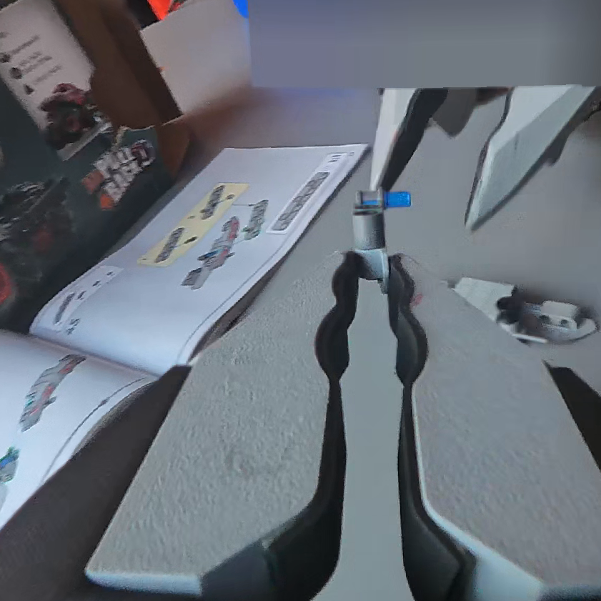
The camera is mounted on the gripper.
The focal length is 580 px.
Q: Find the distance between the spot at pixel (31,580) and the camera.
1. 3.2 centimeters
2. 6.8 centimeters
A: 2. 6.8 centimeters
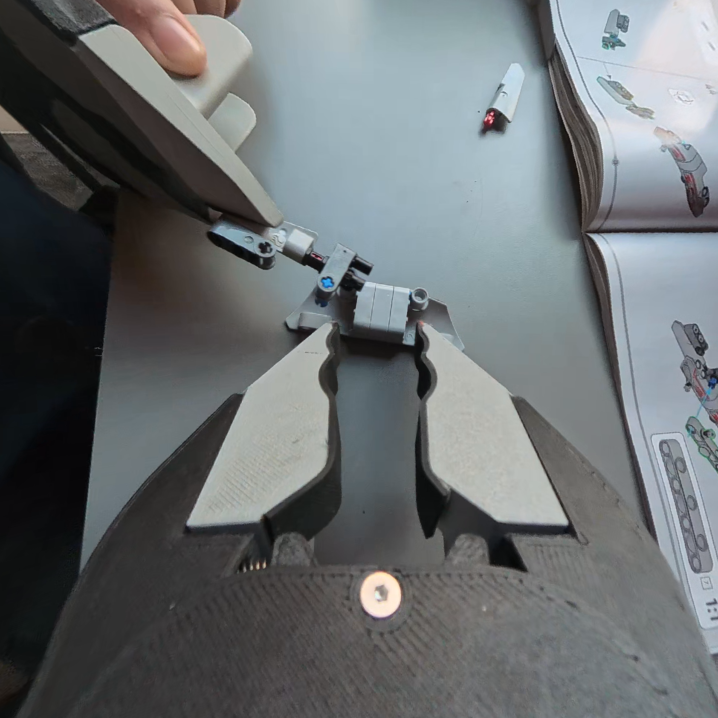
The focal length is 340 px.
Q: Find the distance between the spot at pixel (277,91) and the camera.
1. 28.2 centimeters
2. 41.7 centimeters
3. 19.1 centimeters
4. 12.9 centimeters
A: 3. 19.1 centimeters
